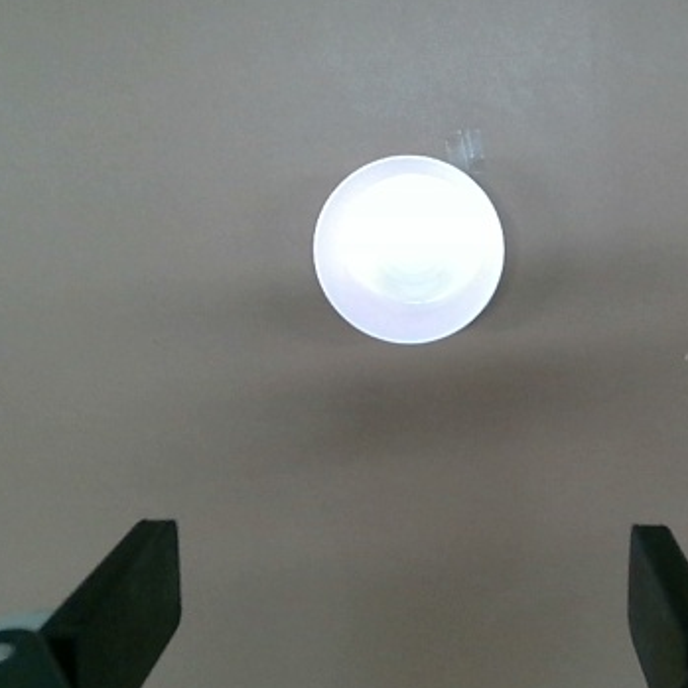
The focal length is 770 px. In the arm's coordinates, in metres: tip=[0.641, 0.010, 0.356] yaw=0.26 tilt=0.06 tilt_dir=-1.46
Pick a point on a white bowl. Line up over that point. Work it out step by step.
White bowl: at (407, 237)
Going straight down, the gripper lands at: (445, 266)
Gap right in the image ≈ -0.026 m
Gap up in the image ≈ 0.020 m
Image right, in the arm's axes = (cos(yaw), sin(yaw)) = (cos(0.26), sin(0.26)) = (0.966, 0.257)
Image up, in the arm's axes = (-sin(yaw), cos(yaw)) = (-0.257, 0.966)
Move = gap right × image right + gap up × image up = -0.026 × (0.966, 0.257) + 0.020 × (-0.257, 0.966) = (-0.030, 0.013) m
Goal = tip + move = (0.641, 0.010) + (-0.030, 0.013) = (0.611, 0.023) m
Length of the move = √((-0.030)² + 0.013²) = 0.033 m
Lined up to begin with (within 0.02 m)? 0.033 ≥ 0.02, so no
